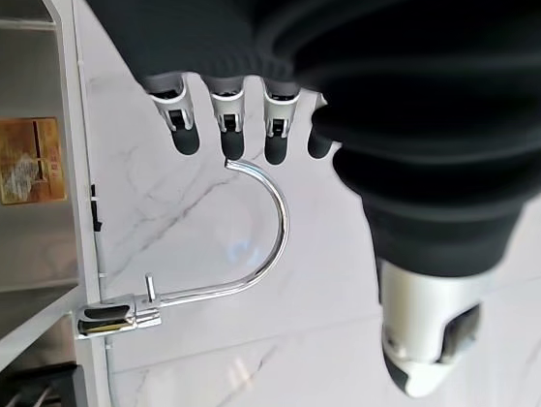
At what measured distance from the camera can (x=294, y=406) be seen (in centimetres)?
58.5

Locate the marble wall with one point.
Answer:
[510, 349]

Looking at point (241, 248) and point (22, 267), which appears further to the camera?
point (241, 248)

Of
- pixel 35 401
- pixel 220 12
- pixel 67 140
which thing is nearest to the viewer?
pixel 220 12

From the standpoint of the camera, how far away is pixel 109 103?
0.517m

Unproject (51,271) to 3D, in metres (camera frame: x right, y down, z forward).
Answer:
(-0.276, 0.087, 0.387)

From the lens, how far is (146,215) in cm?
52.4

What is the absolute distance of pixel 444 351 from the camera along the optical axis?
6.6cm

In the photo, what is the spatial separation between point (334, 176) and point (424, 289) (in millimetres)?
578

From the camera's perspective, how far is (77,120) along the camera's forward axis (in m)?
0.500

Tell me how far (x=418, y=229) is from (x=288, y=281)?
556 mm

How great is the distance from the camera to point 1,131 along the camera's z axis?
0.387 m

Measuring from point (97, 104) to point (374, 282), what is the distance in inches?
24.62

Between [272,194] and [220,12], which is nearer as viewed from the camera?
[220,12]

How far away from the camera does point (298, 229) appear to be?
1.968 feet

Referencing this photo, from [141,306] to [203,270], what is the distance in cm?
16.8

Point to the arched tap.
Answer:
(283, 224)

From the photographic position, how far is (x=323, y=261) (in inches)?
24.07

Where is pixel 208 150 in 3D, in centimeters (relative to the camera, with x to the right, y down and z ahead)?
(-11.5, -9.6, 55.8)
